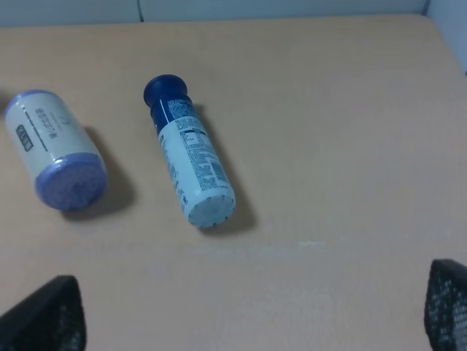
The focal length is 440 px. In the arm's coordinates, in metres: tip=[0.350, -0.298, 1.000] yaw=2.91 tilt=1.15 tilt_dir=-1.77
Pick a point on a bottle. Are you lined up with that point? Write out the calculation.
Bottle: pixel (203, 188)
Where the gripper would land if lowered vertically: below the image
Gap right in the image ≈ -0.035 m
Gap up in the image ≈ 0.202 m
Image right, in the arm's axes = (cos(yaw), sin(yaw)) = (cos(2.91), sin(2.91)) = (-0.973, 0.230)
Image up, in the arm's axes = (-sin(yaw), cos(yaw)) = (-0.230, -0.973)
Move = gap right · image right + gap up · image up = -0.035 · (-0.973, 0.230) + 0.202 · (-0.230, -0.973) = (-0.012, -0.205) m
Goal = tip + move = (0.350, -0.298) + (-0.012, -0.205) = (0.338, -0.503) m
Length of the move = √((-0.012)² + (-0.205)²) = 0.205 m
Lined up (within 0.02 m)? 0.205 ≥ 0.02, so no
